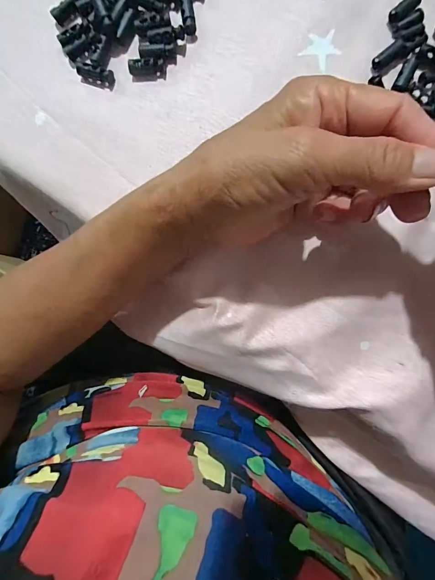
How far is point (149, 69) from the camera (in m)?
0.214
